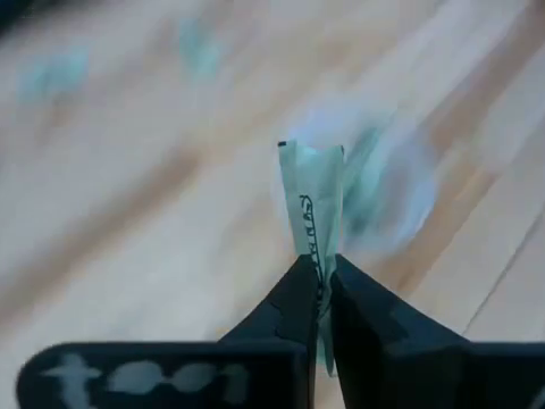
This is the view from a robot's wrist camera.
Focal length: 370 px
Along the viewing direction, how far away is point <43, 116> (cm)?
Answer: 30.0 cm, roughly.
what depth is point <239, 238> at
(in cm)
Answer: Close to 26.8 cm.
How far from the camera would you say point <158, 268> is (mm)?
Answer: I'd say 255 mm.
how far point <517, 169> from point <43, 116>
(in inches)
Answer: Estimated: 15.6 in.
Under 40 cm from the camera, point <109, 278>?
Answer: yes
